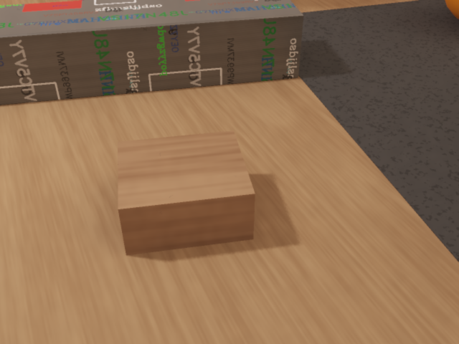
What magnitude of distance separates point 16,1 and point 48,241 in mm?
278

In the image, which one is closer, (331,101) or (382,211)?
(382,211)

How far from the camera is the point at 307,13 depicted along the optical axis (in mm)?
374

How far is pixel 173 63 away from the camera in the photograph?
0.889 ft

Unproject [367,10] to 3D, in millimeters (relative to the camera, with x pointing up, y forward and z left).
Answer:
(119, 378, -102)

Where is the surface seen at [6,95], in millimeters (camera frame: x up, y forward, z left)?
(39, 264, 115)

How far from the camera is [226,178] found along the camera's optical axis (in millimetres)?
182

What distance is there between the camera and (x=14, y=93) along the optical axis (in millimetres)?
264

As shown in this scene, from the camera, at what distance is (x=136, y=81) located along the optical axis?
0.273m

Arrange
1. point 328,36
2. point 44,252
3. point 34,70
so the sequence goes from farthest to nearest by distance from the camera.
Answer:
point 328,36, point 34,70, point 44,252

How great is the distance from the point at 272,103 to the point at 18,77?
130mm

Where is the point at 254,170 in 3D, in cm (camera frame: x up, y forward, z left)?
(0.0, 22.2, -1.1)

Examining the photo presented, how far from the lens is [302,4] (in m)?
0.389

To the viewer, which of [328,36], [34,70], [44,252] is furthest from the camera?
[328,36]

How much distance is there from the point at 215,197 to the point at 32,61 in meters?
0.140

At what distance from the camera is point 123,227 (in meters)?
0.174

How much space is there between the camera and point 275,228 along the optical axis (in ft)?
0.635

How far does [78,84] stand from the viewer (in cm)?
26.8

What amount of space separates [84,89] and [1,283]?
0.127 meters

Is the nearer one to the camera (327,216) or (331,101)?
(327,216)

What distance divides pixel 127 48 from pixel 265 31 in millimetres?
72

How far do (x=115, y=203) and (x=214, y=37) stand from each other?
0.359ft
